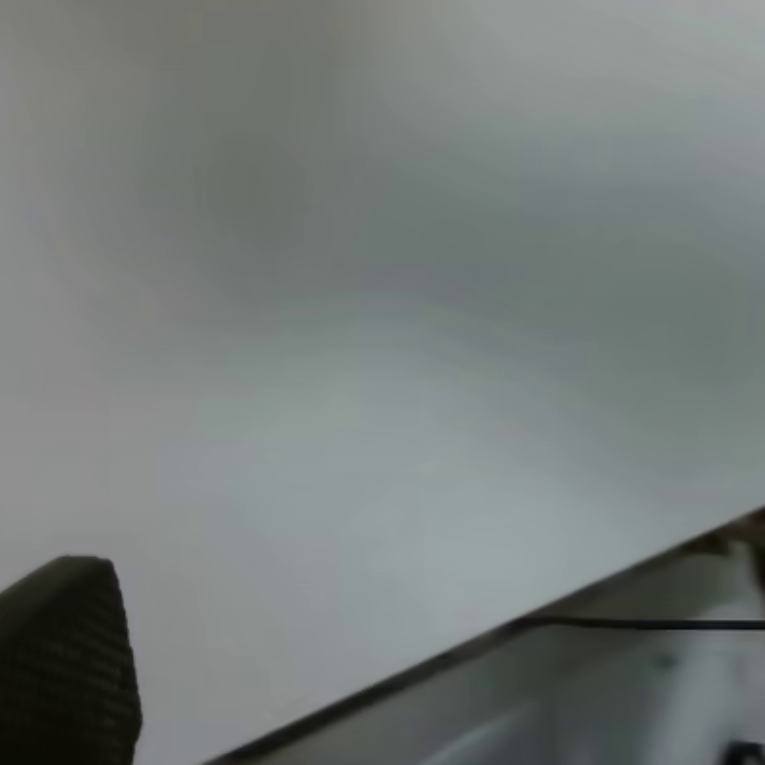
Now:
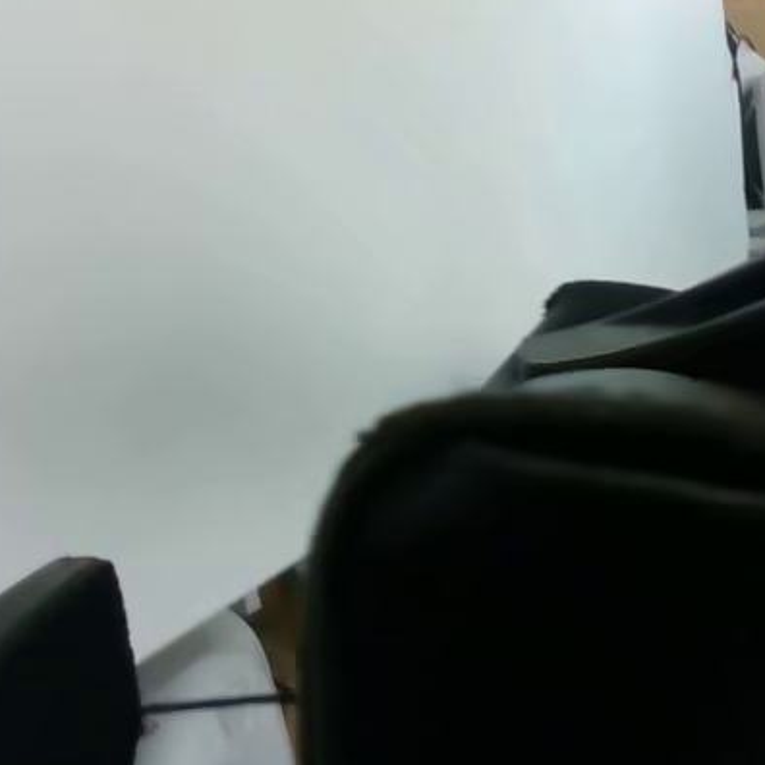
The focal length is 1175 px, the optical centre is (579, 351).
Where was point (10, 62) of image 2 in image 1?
[590, 25]
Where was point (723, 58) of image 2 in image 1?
out of view
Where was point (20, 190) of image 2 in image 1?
[595, 130]
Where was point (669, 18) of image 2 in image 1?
out of view
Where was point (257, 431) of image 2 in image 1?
out of view
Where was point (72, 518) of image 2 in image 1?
[629, 411]
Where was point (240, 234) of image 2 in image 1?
out of view
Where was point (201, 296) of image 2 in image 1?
[735, 231]
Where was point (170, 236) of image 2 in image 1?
[711, 176]
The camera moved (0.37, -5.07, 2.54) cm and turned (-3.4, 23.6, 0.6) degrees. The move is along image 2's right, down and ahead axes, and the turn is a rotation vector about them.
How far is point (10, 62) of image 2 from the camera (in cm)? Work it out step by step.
In image 1: (590, 25)
Lens distortion: small
With the camera's turn undone = (590, 25) rotated by (3.4, -23.6, -0.6) degrees = (69, -82)
Parallax in y = -82 - 62 = -144 px
Pixels from centre = -82 - 351 = -433 px
Depth = (focal length · move down - pixels from centre · move ahead) / parallax = (1175 · (-5.07) - (-433) · 2.54) / (-144) = (-5957.25 - (-1099.82)) / (-144) = -4857.43 / (-144) = 33.7 cm
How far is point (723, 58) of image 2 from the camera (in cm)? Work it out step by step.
In image 1: out of view, so can't triangulate
Depth ≈ 76.3 cm
